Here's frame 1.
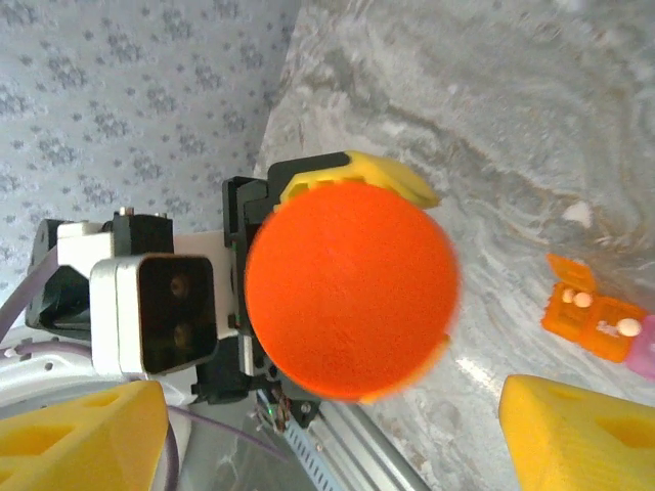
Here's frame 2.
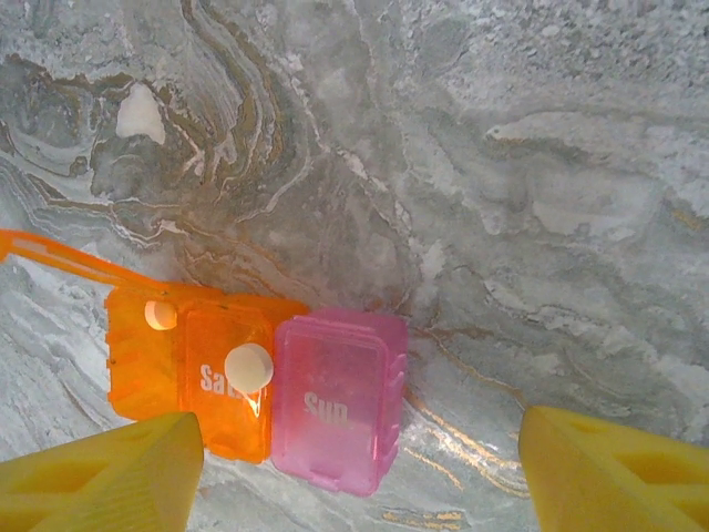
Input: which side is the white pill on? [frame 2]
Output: Left
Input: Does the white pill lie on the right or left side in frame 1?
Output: Right
